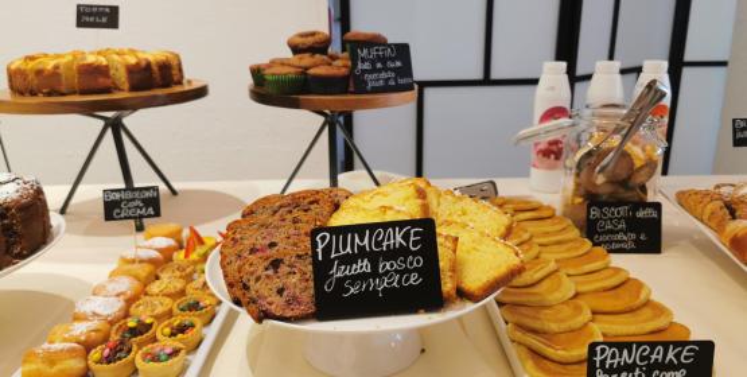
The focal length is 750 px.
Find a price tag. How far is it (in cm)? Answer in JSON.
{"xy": [376, 268], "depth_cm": 65.3}
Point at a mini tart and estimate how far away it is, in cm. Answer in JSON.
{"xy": [181, 331], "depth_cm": 76.3}
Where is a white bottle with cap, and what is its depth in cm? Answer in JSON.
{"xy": [544, 113], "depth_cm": 114.1}
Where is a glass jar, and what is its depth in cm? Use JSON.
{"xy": [618, 175], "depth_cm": 93.8}
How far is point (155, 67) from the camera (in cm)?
114.3
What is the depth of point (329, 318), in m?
0.641
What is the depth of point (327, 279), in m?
0.644
